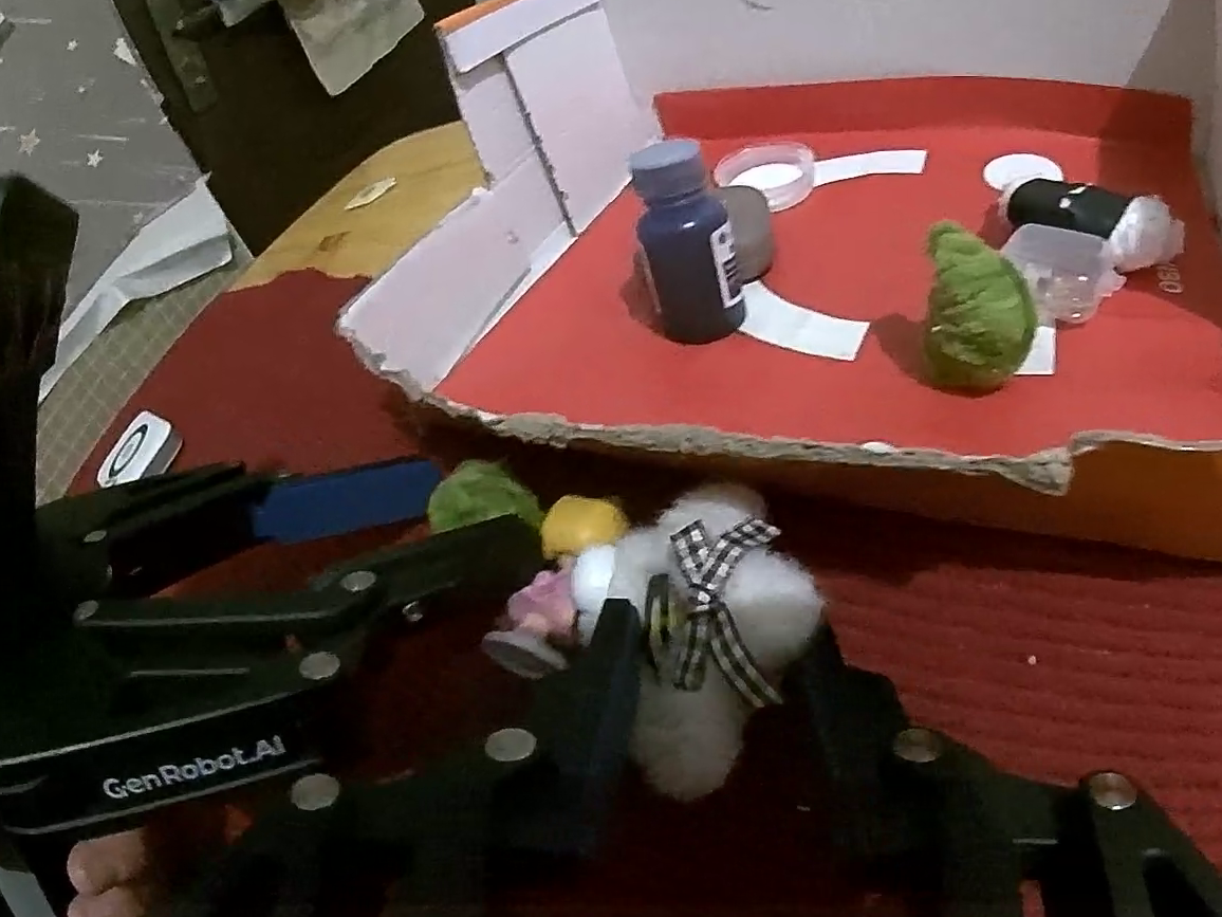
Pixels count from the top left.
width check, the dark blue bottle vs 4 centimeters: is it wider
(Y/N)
N

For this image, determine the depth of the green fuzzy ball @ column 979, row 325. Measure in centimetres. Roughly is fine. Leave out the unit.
14

